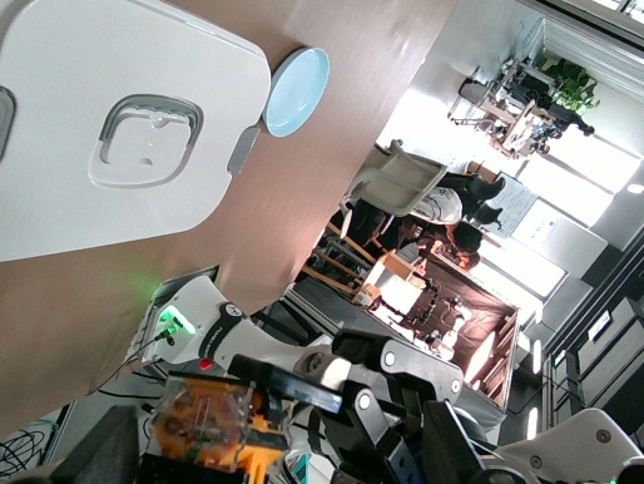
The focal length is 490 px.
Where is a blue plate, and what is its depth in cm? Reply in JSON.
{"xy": [301, 77], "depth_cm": 91.1}
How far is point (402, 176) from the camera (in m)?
2.278
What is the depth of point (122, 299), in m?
0.872
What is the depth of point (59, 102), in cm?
34.9
